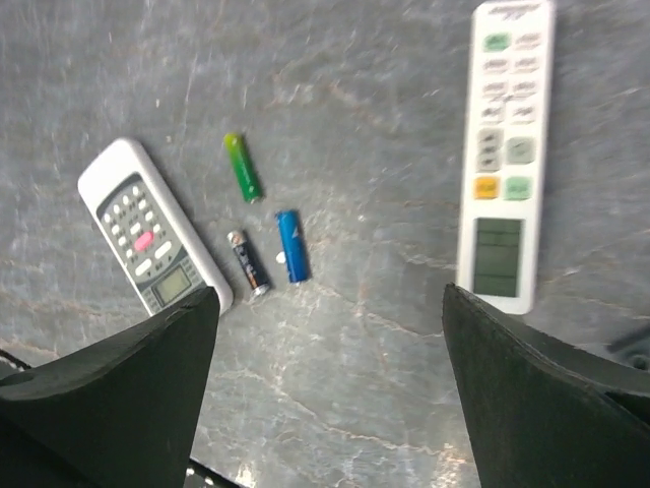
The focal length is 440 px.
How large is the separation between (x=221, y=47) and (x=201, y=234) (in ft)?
0.391

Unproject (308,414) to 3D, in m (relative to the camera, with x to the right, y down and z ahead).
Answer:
(-0.010, 0.103, 0.265)

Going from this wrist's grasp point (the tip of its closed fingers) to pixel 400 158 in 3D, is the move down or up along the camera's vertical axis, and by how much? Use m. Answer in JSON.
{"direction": "up", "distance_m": 0.065}

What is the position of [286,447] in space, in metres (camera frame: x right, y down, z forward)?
(-0.023, 0.126, 0.270)

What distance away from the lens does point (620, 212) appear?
0.209 meters

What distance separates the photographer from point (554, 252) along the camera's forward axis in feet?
0.718

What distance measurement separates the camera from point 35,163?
33.2 centimetres

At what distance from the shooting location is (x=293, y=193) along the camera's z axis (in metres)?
0.264

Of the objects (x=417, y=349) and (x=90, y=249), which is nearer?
(x=417, y=349)

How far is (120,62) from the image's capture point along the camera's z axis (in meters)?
0.304

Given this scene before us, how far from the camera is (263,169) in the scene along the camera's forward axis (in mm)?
270

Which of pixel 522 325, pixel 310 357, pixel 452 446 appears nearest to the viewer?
pixel 522 325

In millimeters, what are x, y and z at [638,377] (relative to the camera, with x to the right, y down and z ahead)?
(52, 22, 72)

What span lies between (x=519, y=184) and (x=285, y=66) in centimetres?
15.1

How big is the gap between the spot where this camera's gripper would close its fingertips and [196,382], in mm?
50

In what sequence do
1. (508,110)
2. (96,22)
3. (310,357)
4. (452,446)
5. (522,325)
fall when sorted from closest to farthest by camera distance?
(522,325), (508,110), (452,446), (310,357), (96,22)

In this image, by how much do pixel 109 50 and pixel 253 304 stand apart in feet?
0.673

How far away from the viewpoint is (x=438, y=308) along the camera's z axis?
0.782ft

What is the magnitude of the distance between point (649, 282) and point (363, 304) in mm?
142

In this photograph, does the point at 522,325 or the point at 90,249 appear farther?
the point at 90,249

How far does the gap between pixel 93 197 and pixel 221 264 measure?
0.099 meters

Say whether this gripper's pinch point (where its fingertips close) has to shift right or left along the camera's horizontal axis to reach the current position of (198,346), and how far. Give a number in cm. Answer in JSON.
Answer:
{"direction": "left", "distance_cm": 3.8}

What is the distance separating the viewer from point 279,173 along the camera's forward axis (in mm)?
267

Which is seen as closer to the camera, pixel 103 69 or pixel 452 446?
pixel 452 446

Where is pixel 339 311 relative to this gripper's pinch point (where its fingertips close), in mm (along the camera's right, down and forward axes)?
(7, 22, 107)

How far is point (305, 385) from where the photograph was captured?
265 mm

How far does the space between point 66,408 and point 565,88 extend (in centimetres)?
24.0
